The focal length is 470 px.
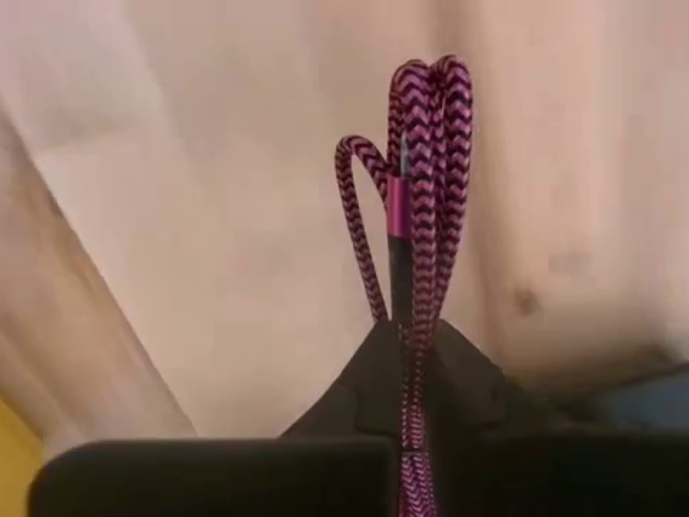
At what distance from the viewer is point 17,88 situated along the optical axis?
0.14 metres

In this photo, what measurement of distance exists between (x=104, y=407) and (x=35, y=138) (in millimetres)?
113

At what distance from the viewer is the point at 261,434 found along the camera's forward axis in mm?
213

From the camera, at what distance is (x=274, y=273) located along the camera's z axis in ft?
0.57

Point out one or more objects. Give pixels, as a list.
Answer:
- magenta-and-black braided USB cable (406,171)

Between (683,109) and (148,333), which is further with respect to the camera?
(148,333)

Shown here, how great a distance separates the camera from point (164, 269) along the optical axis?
17.0cm

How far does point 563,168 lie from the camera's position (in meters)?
0.16

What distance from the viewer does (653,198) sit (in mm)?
169

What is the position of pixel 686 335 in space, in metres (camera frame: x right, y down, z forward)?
(0.153, 0.034, 0.201)

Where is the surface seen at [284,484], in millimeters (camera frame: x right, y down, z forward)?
(-4, 17, 35)

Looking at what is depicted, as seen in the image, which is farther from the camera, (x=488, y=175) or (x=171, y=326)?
(x=171, y=326)

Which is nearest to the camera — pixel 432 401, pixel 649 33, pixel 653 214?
pixel 432 401

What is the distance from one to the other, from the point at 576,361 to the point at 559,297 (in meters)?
0.04

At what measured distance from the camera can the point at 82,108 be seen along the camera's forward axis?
0.469 ft

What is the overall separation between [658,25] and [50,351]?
24.2 centimetres

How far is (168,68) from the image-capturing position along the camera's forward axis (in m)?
0.14

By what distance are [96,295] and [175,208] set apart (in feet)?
0.16
